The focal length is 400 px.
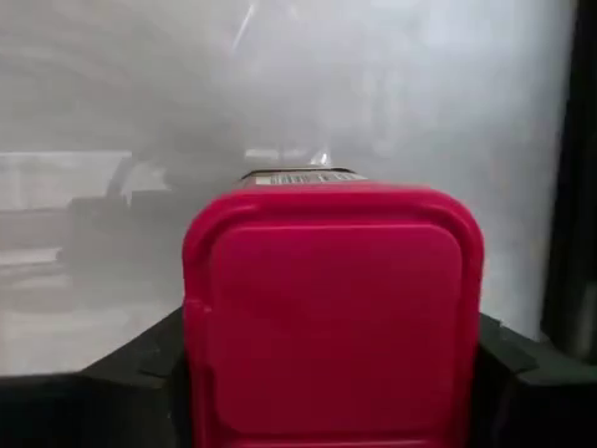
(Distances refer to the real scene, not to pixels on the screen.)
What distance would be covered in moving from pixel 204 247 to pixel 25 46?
4.57 inches

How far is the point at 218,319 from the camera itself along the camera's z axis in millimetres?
62

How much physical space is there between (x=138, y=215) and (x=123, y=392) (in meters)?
0.11

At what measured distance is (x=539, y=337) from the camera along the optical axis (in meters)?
0.20

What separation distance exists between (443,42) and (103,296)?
0.17 metres

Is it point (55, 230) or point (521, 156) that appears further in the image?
point (521, 156)

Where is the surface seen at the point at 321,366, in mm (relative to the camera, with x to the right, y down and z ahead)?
(4, 23, 65)

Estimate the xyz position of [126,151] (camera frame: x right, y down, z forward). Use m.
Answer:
(-0.061, -0.026, 0.139)

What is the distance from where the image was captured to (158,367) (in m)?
0.06

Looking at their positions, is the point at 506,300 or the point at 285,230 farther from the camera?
the point at 506,300

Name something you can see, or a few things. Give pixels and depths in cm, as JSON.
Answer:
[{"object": "lid", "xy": [333, 286], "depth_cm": 6.3}]

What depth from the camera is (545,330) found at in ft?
0.64

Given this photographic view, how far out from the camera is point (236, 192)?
6.6 cm

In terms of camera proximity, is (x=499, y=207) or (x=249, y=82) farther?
(x=499, y=207)

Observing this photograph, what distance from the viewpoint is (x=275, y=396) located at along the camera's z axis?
0.07 meters

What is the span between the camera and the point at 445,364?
0.07m

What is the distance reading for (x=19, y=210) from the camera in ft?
0.44
